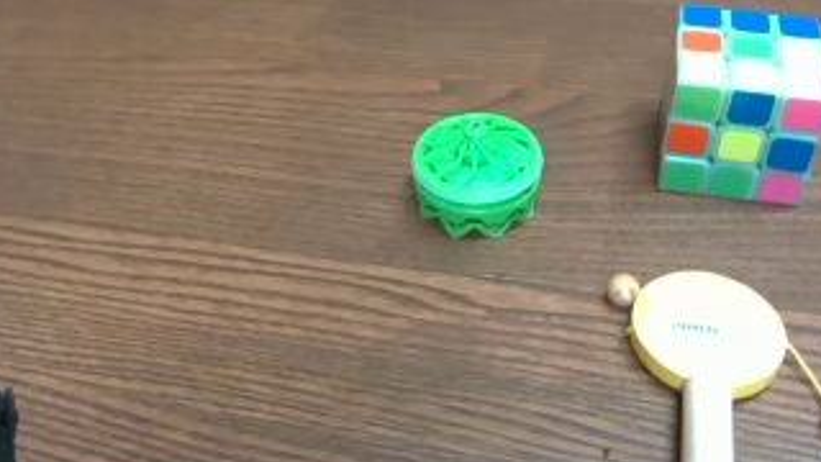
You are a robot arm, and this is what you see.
Q1. If this photo were rotated a quarter turn clockwise, which part would the coloured puzzle cube near column 750, row 91 end up in, bottom or top? Return JSON.
A1. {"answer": "bottom"}

Q2. Which direction, left or right, in the image should the coloured puzzle cube near column 750, row 91 be carried to place it onto the green toy? Return JSON.
A2. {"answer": "left"}

